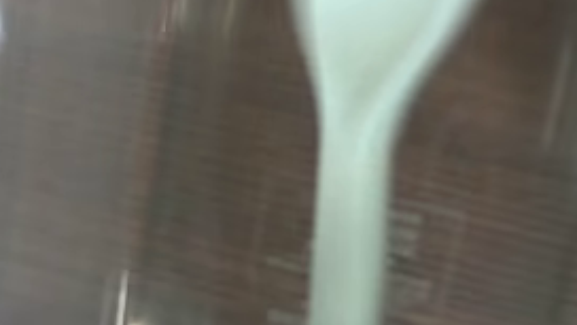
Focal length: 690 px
Depth reading at point x=274, y=241, in centimeters? Round it. Just the number.

18

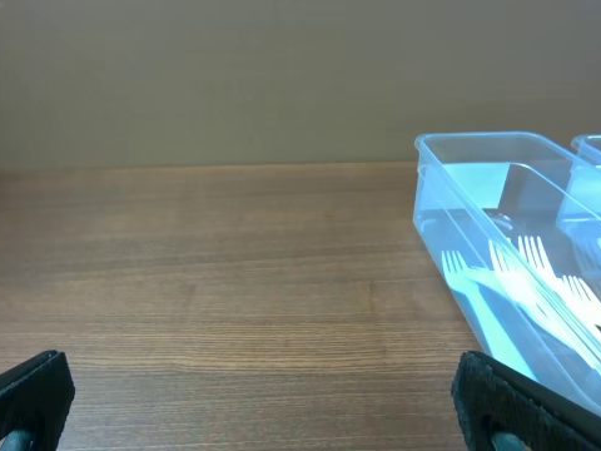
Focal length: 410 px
Depth reading at point x=361, y=87, in centimeters? Round it. Just the number.

58

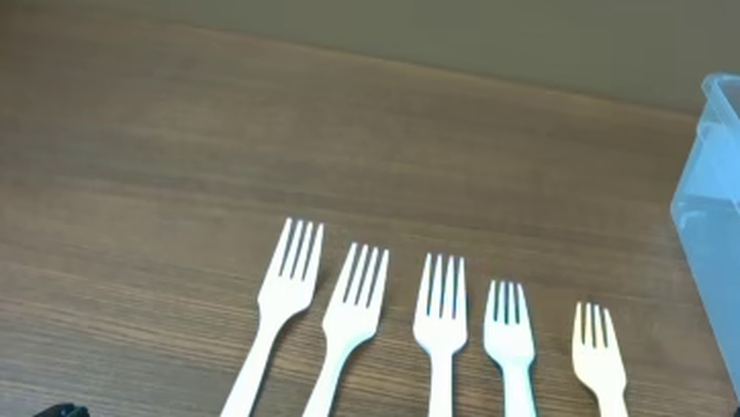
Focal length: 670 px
Depth reading at point x=397, y=405, in centimeters? Round it. Just the number.

30

